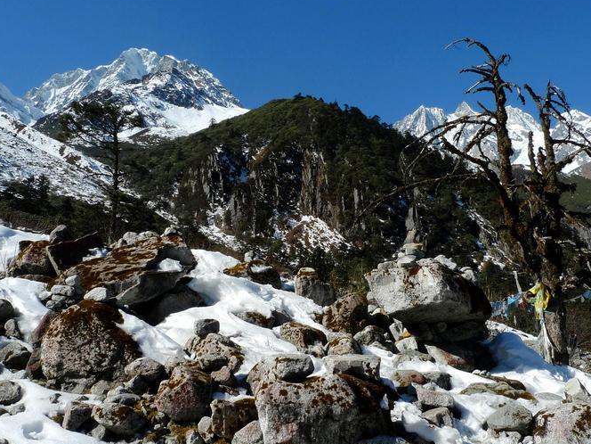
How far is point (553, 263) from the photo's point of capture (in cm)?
918

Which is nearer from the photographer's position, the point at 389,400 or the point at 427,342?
the point at 389,400

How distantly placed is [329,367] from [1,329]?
5.40 meters

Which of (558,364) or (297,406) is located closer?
(297,406)

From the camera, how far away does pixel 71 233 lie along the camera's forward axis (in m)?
11.6

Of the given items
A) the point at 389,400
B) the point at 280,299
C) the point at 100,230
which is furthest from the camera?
the point at 100,230

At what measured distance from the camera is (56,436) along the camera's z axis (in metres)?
5.45

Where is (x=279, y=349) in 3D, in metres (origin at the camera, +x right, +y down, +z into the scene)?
(-0.25, 2.12, 7.76)

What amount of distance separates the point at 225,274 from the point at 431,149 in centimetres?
551

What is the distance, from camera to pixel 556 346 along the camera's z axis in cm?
909

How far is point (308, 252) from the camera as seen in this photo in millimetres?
66300

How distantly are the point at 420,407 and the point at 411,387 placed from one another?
1.56 feet

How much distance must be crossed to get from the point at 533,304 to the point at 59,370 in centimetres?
873

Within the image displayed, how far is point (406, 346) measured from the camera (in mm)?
8418

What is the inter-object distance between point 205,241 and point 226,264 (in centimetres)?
1431

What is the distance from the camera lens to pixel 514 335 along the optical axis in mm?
9432

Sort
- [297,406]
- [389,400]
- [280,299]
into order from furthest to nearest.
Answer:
1. [280,299]
2. [389,400]
3. [297,406]

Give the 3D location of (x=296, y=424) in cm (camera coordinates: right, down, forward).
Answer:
(2, 219, 504)

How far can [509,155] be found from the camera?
988 centimetres

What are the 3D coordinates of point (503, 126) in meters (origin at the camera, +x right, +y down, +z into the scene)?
(4.43, -2.04, 9.52)

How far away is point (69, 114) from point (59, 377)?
2369 cm

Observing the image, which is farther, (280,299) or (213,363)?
(280,299)

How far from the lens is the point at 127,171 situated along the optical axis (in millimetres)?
26480
